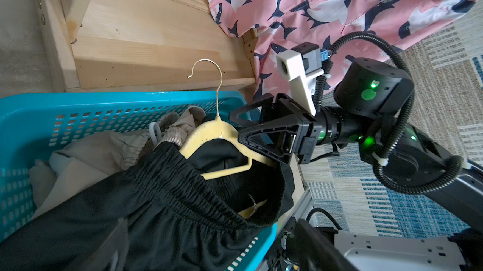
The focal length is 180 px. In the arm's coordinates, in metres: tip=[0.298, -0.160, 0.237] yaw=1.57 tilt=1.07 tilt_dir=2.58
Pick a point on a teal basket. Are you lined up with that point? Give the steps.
Teal basket: pixel (26, 125)
Going straight down, the gripper lands at: (133, 201)
Offset right in the picture ≈ -0.084 m
Offset up in the picture ≈ 0.054 m
Picture right, in the arm's axes = (cos(yaw), sin(yaw)) = (cos(1.57), sin(1.57)) = (0.001, 1.000)
Picture up, in the arm's axes = (-sin(yaw), cos(yaw)) = (-1.000, 0.001)
Move = offset right * picture right + offset up * picture up = -0.084 * (0.001, 1.000) + 0.054 * (-1.000, 0.001) = (-0.054, -0.084) m
New position = tip + move = (0.298, -0.160) + (-0.054, -0.084) = (0.244, -0.244) m
Length of the move = sqrt((-0.054)^2 + (-0.084)^2) = 0.100 m
Lined up (within 0.02 m)? 0.100 >= 0.02, so no
